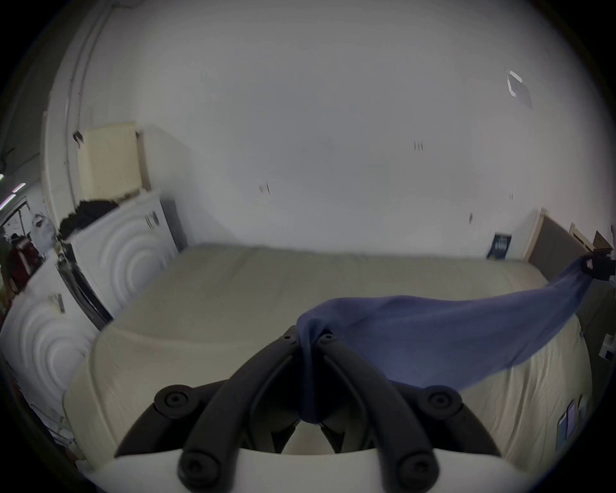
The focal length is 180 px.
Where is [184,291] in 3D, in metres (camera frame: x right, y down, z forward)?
(-0.404, 0.147, 0.499)

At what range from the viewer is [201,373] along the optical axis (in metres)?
0.288

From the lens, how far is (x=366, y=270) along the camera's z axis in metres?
0.569

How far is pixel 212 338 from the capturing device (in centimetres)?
37.0

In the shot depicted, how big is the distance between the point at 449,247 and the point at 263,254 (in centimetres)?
75.7

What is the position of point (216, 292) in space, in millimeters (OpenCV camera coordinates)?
(-283, 139, 505)

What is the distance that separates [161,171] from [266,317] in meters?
1.073

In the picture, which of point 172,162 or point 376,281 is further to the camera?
point 172,162

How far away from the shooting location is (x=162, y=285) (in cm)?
52.2

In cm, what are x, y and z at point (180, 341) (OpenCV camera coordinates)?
(-32.5, 24.2, 34.8)

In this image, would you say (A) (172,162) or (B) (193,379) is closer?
(B) (193,379)

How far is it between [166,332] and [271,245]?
22.59 inches

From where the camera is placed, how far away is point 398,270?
55.8 centimetres

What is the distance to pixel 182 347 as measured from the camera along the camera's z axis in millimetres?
335

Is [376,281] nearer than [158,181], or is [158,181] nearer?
[376,281]

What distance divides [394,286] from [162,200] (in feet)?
4.418

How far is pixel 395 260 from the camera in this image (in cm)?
60.3

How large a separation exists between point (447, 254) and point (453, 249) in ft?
0.112

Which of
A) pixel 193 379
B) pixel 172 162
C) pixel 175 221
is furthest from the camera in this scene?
pixel 175 221

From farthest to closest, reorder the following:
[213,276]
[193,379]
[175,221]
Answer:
[175,221] > [213,276] > [193,379]

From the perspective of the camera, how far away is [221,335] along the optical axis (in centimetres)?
37.8

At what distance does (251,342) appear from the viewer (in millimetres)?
367

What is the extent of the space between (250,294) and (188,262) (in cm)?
36.0
